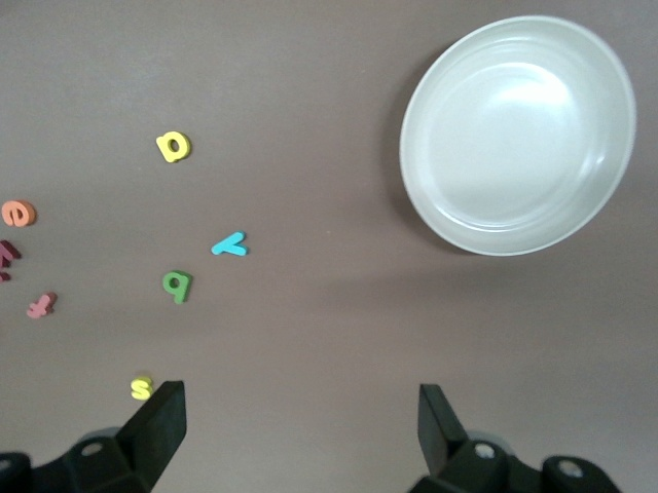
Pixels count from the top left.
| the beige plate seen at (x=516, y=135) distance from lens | 35.3 cm |
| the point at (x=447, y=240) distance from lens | 36.1 cm |
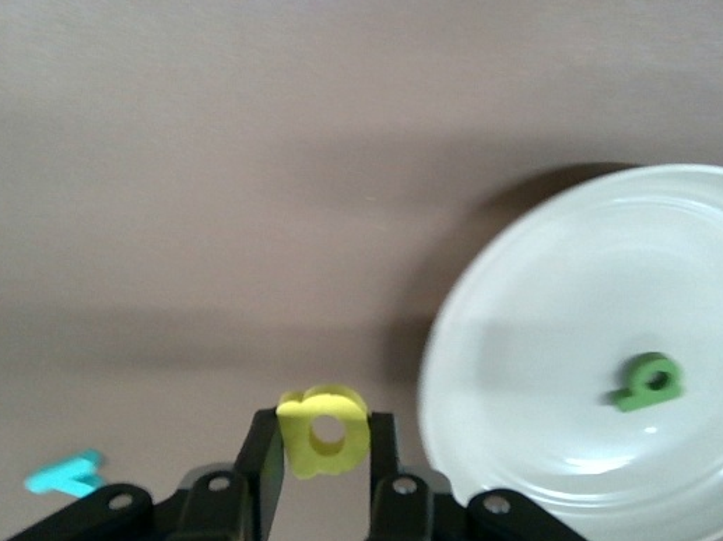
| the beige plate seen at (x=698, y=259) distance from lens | 23.9 cm |
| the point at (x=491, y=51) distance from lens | 21.3 cm |
